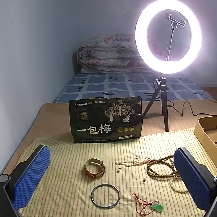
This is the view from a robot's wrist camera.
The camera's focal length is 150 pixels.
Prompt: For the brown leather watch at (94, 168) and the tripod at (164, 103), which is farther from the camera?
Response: The tripod.

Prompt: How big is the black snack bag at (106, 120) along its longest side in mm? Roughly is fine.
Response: 240 mm.

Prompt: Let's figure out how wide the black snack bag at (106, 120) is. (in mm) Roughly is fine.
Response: 148 mm.

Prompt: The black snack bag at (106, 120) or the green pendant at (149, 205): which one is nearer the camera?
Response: The green pendant.

